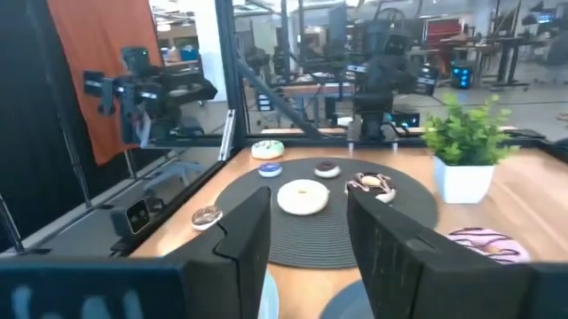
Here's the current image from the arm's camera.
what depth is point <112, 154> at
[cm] 255.1 cm
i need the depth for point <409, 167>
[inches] 23.6 in
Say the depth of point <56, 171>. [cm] 207.2 cm
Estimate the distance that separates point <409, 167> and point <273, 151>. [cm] 31.1 cm
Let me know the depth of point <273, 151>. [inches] 28.0 in
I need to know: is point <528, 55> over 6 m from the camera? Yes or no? no
